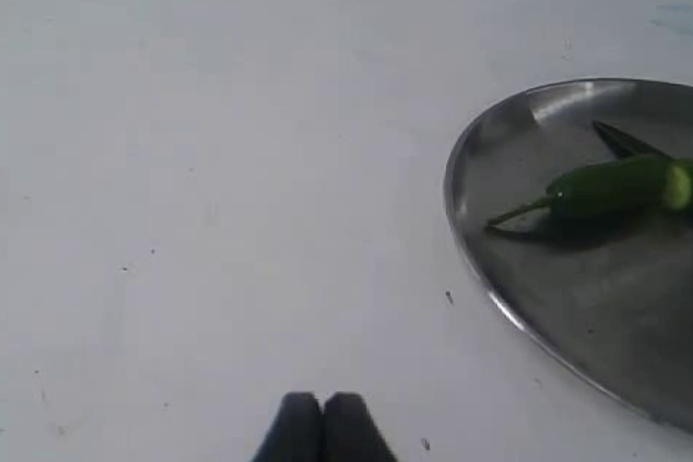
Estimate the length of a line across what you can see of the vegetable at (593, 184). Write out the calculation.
Real size ≈ 2.5 cm
Edges: (592, 165), (597, 216)
Apparent size = √((597 - 592)² + (216 - 165)²) = 51 px
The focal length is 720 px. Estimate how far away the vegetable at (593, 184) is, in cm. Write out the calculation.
Distance from the camera = focal length × real size / apparent size = 720 × 2.5 / 51 = 35.3 cm
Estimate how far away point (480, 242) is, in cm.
33.8
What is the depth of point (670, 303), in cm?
31.9
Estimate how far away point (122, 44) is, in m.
0.45
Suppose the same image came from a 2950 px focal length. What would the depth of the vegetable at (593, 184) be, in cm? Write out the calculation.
Distance from the camera = focal length × real size / apparent size = 2950 × 2.5 / 51 = 144.6 cm
